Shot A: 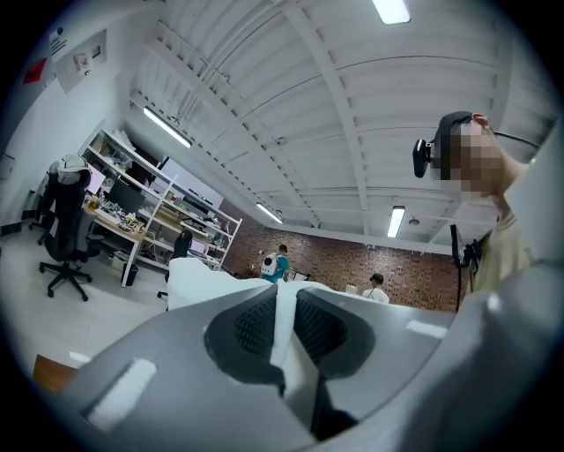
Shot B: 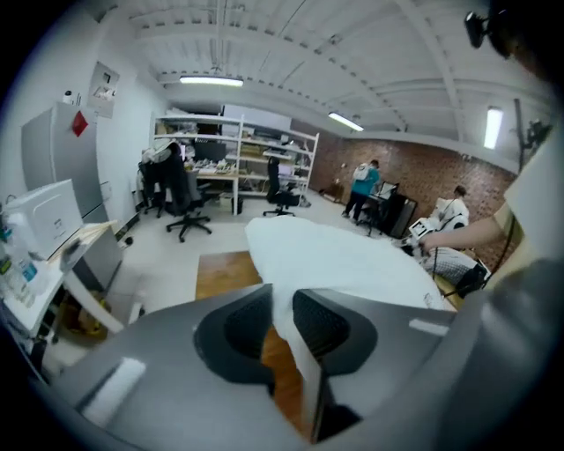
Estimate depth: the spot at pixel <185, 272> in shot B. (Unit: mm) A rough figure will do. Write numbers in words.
Nine hundred thirteen millimetres
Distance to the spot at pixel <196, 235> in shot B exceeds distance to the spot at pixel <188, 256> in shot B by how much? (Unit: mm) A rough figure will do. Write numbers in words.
Two hundred eighty-five millimetres
